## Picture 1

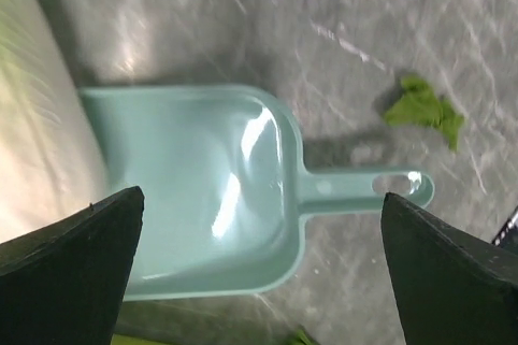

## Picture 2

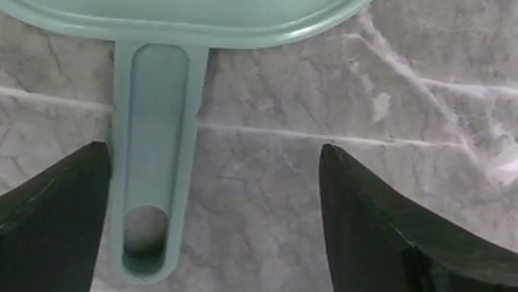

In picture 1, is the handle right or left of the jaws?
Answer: right
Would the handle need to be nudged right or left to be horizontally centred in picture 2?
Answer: right
